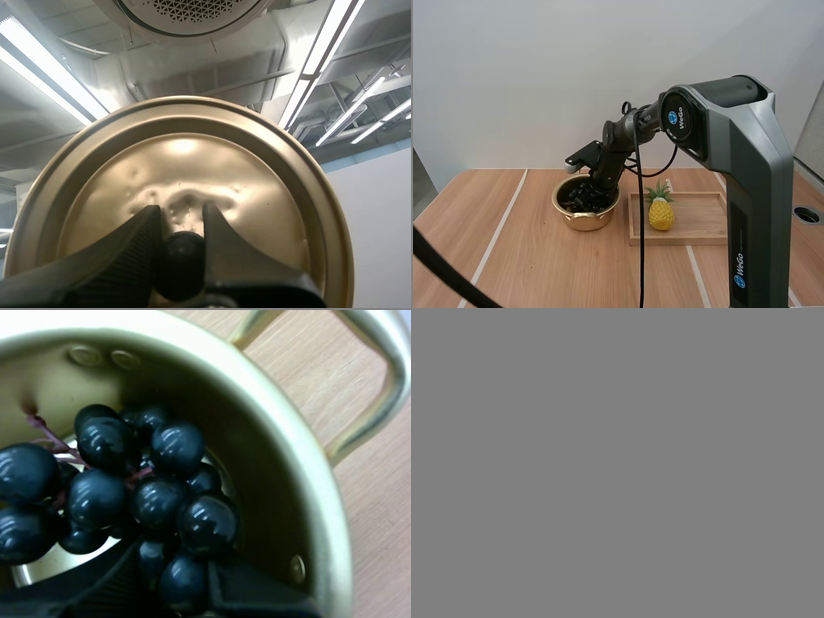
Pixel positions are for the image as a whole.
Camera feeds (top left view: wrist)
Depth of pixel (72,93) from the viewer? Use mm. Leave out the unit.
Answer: 1663
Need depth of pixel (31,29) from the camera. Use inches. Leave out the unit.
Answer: 50.9
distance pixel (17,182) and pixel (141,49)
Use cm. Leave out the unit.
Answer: 325.3
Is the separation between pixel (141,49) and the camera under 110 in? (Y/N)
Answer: Y.
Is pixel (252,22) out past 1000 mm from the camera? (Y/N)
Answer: Y.
